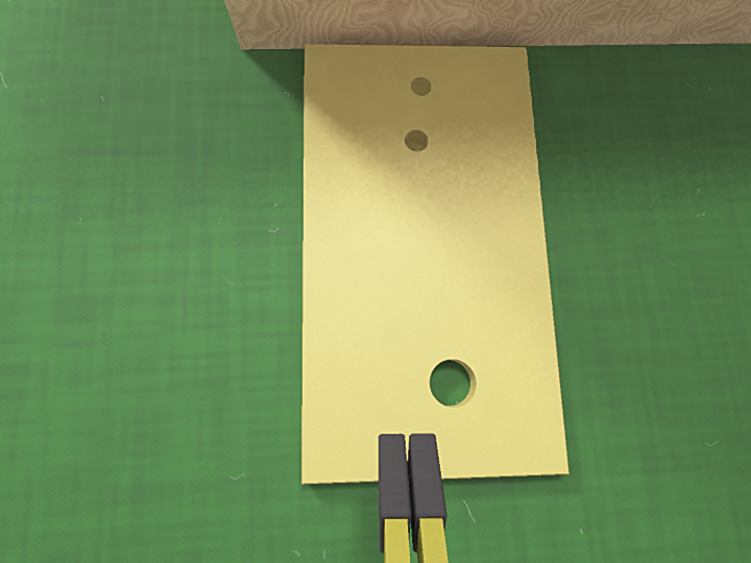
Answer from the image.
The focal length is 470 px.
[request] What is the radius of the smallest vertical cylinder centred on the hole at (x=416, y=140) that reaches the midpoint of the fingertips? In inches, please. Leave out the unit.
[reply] 5
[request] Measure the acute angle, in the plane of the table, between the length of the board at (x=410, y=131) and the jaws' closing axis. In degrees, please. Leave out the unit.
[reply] 89
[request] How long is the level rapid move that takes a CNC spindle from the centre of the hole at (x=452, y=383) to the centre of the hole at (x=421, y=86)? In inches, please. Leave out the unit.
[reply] 5
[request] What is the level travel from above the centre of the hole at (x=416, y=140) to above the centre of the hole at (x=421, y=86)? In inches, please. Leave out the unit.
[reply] 1
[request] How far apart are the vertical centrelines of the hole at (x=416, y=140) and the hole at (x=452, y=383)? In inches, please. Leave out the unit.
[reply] 4
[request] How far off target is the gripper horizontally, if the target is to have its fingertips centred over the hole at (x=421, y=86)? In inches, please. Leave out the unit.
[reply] 6
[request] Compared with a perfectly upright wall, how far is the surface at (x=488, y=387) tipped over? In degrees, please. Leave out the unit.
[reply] 90
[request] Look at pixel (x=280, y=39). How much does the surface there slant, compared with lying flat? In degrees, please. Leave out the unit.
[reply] 90
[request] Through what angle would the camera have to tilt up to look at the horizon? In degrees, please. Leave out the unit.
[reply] 78
